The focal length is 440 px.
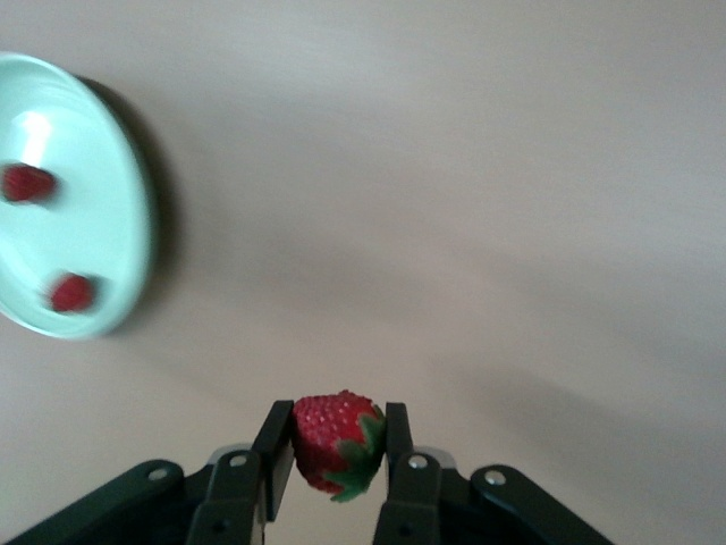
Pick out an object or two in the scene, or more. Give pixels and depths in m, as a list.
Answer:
- strawberry (336, 444): 0.131 m

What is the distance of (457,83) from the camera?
23.2 cm

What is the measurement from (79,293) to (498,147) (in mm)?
311

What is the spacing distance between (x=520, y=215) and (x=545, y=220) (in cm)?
1.3

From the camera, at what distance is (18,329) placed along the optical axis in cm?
38.2

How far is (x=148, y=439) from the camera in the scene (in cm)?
36.1

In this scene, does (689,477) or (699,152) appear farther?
(689,477)

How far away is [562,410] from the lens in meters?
0.252

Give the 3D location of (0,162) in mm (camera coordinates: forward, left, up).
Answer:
(339, 284, 89)

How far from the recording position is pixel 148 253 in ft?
0.976

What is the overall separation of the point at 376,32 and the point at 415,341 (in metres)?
0.178

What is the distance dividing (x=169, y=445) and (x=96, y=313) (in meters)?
0.120

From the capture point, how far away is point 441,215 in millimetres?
249

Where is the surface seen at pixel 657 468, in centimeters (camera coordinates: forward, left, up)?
(24.3, -16.2, -10.6)

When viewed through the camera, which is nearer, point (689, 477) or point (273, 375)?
point (689, 477)

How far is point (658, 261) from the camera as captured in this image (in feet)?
0.726

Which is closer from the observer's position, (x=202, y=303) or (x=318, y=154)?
(x=318, y=154)

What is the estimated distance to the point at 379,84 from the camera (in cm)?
24.5
